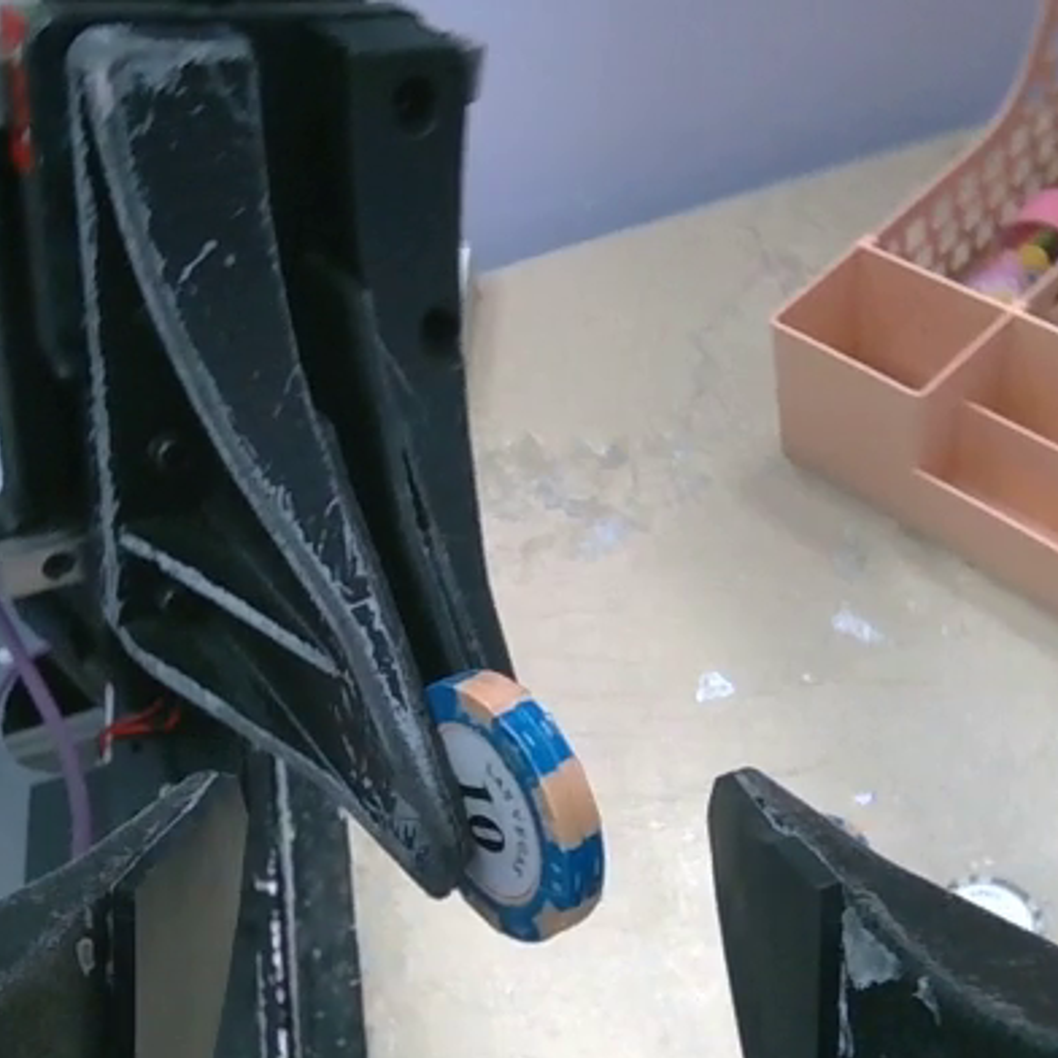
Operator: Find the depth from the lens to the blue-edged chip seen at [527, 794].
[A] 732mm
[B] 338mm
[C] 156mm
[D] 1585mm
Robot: [C]
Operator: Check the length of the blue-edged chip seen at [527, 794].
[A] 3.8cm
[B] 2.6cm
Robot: [A]
